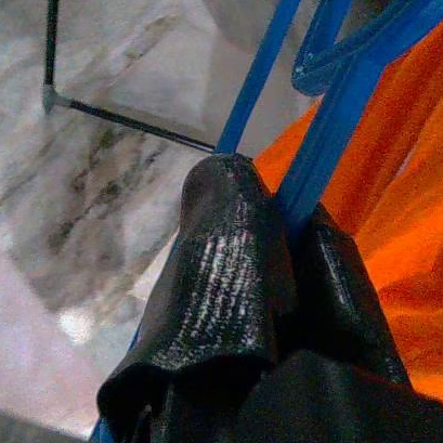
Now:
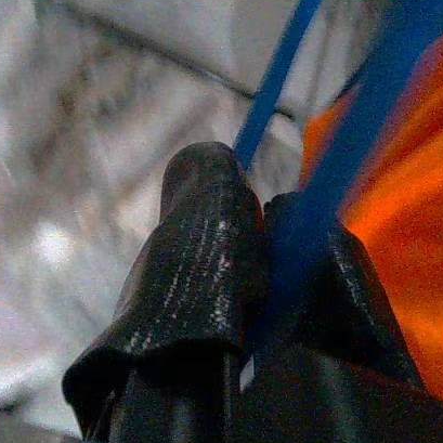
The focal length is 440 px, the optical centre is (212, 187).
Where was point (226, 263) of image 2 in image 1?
moved
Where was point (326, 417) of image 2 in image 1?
on the gripper
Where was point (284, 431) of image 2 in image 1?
on the gripper
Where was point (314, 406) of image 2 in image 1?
on the gripper
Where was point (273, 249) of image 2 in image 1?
on the gripper
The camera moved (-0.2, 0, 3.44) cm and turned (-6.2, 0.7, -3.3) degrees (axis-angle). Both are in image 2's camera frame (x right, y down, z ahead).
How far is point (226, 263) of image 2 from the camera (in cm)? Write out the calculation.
Match in image 1: it moved, so can't triangulate
Estimated depth ≈ 5.8 cm
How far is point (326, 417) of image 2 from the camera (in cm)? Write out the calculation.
Match in image 1: it moves with the camera, so can't triangulate
Estimated depth ≈ 5.1 cm
